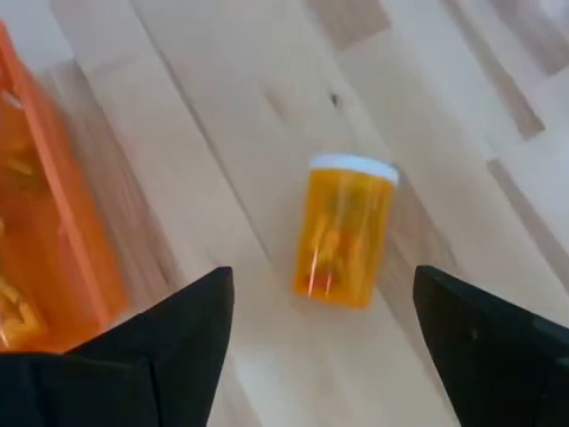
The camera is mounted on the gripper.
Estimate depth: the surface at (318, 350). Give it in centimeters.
~20.2 centimeters.
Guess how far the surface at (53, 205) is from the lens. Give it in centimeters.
~21.5 centimeters.
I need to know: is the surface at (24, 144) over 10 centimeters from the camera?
Yes.
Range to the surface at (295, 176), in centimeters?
~21.8 centimeters.
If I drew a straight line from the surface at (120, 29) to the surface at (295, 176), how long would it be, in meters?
~0.140 meters.
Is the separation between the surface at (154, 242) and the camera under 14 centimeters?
No.
